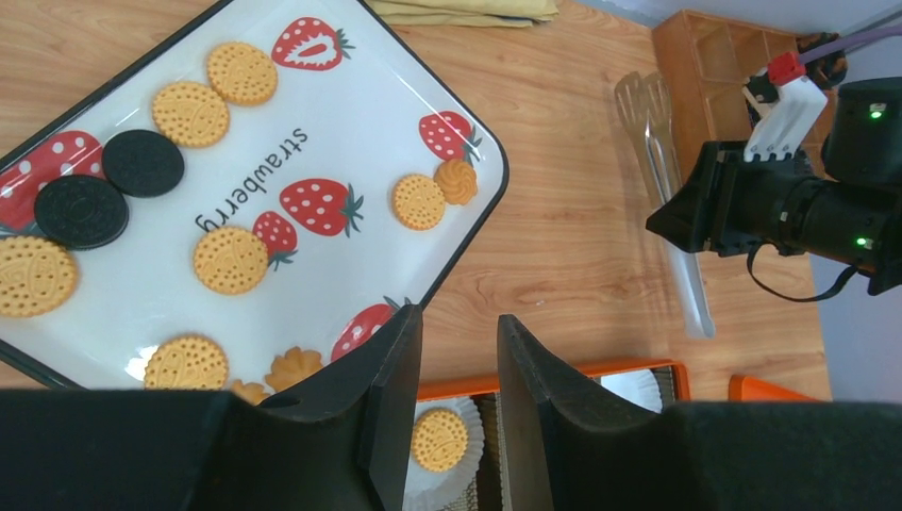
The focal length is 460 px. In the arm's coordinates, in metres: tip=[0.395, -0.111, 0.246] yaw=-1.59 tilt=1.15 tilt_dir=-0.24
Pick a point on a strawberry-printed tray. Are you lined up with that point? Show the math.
Strawberry-printed tray: pixel (362, 106)
Where the gripper would land if it went straight down: (323, 342)
Offset right in the image ≈ 0.013 m
Offset up in the image ≈ 0.197 m
Image right, in the arm's axes = (cos(yaw), sin(yaw)) = (cos(-1.59), sin(-1.59)) = (-0.019, -1.000)
Image up, in the arm's axes = (-sin(yaw), cos(yaw)) = (1.000, -0.019)
Move = offset right * image right + offset up * image up = 0.013 * (-0.019, -1.000) + 0.197 * (1.000, -0.019) = (0.197, -0.017) m
Goal = tip + move = (0.395, -0.111) + (0.197, -0.017) = (0.592, -0.128) m
Distance to move = sqrt(0.197^2 + (-0.017)^2) = 0.198 m
Lined up (within 0.02 m)? 0.198 >= 0.02, so no
